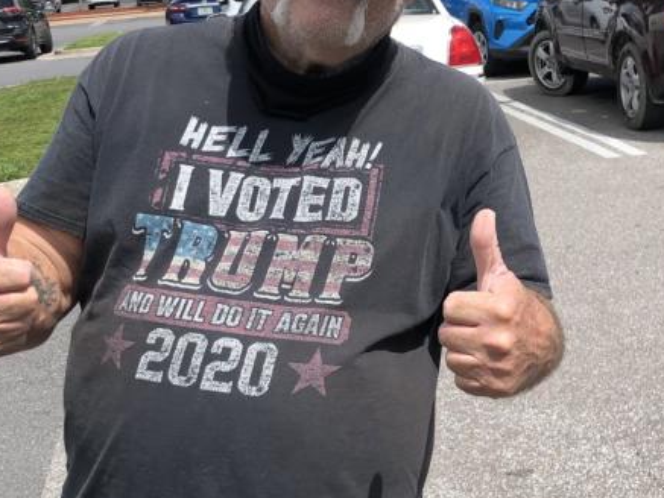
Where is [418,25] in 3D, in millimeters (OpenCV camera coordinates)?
(781, -2024, 10937)

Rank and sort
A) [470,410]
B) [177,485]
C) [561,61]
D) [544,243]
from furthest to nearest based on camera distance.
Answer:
[561,61], [544,243], [470,410], [177,485]

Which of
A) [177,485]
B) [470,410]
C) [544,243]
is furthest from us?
[544,243]

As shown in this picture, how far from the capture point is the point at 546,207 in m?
7.88

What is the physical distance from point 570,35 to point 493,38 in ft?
10.8

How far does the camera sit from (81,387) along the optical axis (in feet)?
6.08

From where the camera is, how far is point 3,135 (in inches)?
481

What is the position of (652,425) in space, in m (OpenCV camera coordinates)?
(1.14, 0.63, 4.33)

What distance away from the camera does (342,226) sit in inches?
70.7

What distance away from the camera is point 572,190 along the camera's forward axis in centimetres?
830

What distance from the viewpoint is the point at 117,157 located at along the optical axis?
1904mm

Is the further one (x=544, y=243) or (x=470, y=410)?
(x=544, y=243)

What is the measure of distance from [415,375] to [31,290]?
0.58 meters

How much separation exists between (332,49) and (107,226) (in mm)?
440

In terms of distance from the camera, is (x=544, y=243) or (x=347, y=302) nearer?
(x=347, y=302)

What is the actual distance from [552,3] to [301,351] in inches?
441

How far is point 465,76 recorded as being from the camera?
204 centimetres

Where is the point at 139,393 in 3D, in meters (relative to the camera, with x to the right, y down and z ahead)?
(-0.27, 0.21, 1.78)

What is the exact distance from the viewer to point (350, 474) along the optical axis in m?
1.77

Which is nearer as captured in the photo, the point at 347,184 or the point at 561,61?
the point at 347,184

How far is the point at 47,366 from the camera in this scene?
547 centimetres

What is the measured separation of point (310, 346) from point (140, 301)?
264mm

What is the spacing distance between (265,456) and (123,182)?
0.47 meters
